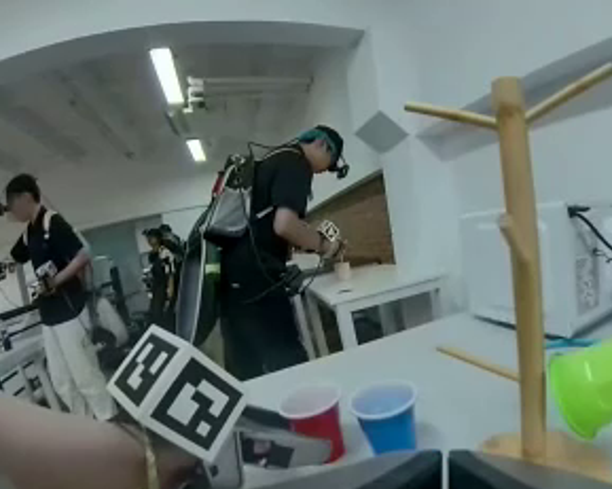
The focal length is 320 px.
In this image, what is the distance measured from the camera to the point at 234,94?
396.5cm

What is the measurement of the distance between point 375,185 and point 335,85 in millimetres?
1128

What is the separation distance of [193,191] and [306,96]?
3.151 meters

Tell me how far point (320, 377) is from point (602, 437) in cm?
47.0

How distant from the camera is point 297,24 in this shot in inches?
64.47

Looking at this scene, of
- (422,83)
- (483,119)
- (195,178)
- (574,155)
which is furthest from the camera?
(195,178)

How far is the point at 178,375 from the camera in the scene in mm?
232

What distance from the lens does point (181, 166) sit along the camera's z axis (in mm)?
6198

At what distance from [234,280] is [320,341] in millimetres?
849

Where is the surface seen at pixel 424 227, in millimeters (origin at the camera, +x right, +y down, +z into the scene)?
(611, -101, 1618)

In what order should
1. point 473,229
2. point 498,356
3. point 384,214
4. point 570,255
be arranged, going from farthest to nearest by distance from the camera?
point 384,214, point 473,229, point 498,356, point 570,255

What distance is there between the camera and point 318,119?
352.8cm

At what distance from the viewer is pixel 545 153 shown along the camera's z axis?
95.2 centimetres

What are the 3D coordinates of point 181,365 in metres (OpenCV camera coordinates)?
(-0.094, 0.083, 0.234)

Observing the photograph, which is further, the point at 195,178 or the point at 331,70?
the point at 195,178

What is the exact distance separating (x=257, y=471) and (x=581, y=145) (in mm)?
1238

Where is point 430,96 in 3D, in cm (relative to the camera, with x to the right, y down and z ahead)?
(55.9, -75.4, 145.3)

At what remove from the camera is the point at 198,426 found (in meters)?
0.228

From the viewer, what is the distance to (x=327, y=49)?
310.3cm

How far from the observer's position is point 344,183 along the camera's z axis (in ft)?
9.803

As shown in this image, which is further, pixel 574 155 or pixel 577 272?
pixel 574 155

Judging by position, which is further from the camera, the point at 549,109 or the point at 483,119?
the point at 483,119

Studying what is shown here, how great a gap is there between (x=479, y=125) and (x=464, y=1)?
142.5 centimetres
